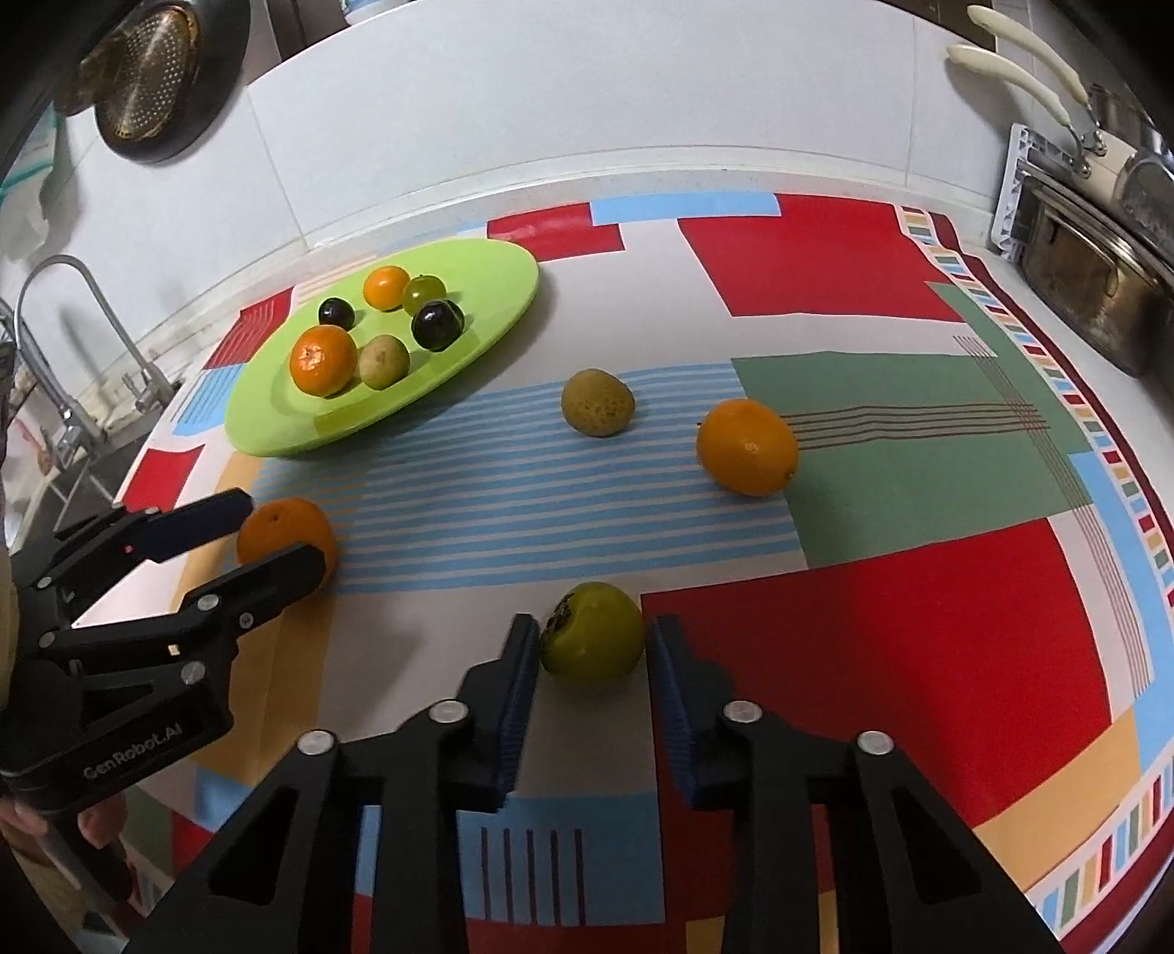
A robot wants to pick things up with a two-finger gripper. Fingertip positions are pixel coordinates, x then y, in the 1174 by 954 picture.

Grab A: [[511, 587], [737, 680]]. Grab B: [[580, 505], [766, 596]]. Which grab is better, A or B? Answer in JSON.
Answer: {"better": "A", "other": "misses"}

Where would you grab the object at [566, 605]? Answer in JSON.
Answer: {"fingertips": [[550, 591], [666, 696]]}

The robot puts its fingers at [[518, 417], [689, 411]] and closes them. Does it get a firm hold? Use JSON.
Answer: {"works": true}

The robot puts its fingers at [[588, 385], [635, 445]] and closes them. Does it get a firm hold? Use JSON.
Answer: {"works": true}

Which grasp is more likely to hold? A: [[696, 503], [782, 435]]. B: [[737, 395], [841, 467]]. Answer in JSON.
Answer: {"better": "A", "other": "misses"}

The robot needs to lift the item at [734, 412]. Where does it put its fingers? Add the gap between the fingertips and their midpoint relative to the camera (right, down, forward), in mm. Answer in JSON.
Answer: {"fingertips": [[680, 520], [789, 420]], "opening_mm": 64, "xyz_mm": [51, -14, 151]}

